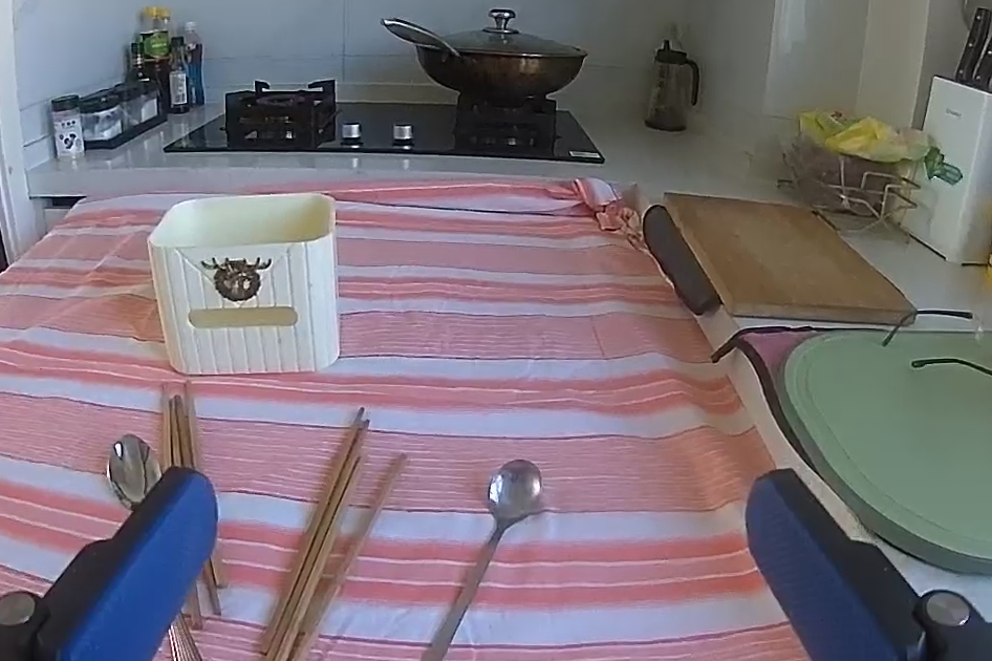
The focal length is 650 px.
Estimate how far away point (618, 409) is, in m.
0.517
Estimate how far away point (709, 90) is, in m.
1.199
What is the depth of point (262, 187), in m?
0.916
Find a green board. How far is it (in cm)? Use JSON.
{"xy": [970, 470], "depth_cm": 32.9}
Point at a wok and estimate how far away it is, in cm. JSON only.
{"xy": [498, 63], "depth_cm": 103.1}
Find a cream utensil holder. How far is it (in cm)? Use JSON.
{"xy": [248, 267], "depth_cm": 49.7}
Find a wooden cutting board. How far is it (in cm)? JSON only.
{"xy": [766, 257], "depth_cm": 63.8}
